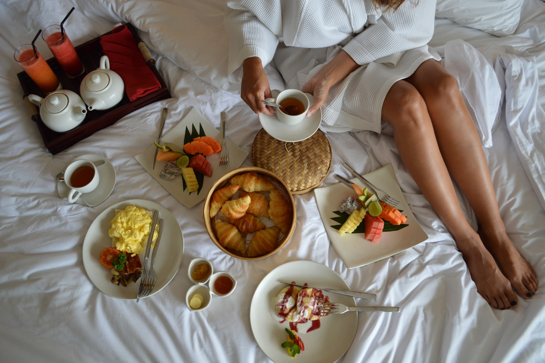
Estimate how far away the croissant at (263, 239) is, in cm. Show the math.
Opposite edges: (247, 256), (279, 229)
True size across the view ≈ 15.6 cm
Size in pixels = √((279 − 247)² + (256 − 229)²) = 42 px
Focal length ≈ 270 px
Depth = focal length × true size ÷ size in pixels = 270 × 15.6 ÷ 42 = 100.3 cm
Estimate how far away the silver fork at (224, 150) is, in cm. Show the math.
Opposite edges: (224, 111), (224, 165)
True size across the view ≈ 23.5 cm
Size in pixels = 165 − 111 = 54 px
Depth = focal length × true size ÷ size in pixels = 270 × 23.5 ÷ 54 = 117.5 cm
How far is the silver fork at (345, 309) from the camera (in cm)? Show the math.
Opposite edges: (318, 307), (399, 307)
True size across the view ≈ 27.2 cm
Size in pixels = 399 − 318 = 81 px
Depth = focal length × true size ÷ size in pixels = 270 × 27.2 ÷ 81 = 90.7 cm
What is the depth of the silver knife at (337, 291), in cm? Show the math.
Opposite edges: (280, 282), (376, 296)
True size across the view ≈ 33.3 cm
Size in pixels = √((376 − 280)² + (296 − 282)²) = 97 px
Depth = focal length × true size ÷ size in pixels = 270 × 33.3 ÷ 97 = 92.7 cm
